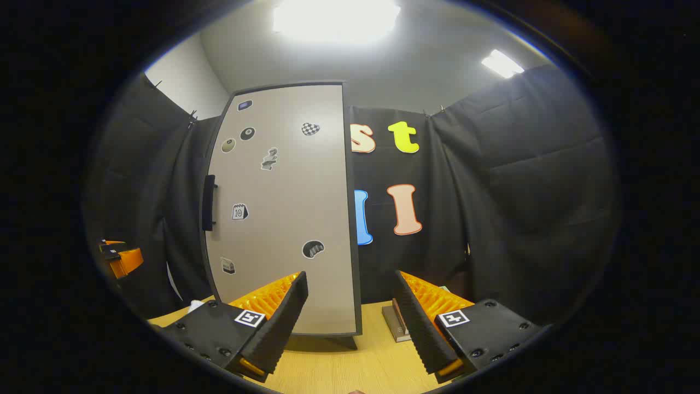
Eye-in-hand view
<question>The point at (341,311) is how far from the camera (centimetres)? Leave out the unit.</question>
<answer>38.4</answer>
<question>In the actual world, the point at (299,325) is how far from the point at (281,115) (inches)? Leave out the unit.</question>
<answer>24.5</answer>
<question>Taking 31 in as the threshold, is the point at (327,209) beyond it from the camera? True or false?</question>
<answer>False</answer>
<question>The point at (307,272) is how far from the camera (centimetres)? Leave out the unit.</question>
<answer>37.8</answer>
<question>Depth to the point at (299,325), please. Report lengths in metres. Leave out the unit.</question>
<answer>0.377</answer>
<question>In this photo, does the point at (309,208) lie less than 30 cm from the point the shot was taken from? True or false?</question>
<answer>False</answer>
